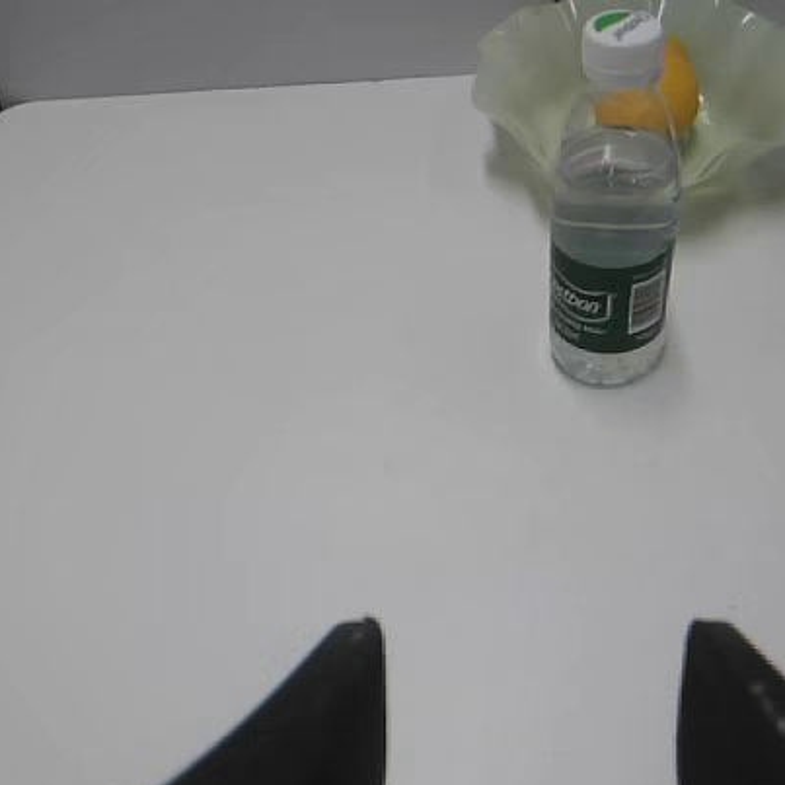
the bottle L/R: right
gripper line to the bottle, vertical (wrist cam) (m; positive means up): 0.037
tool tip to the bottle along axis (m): 0.315
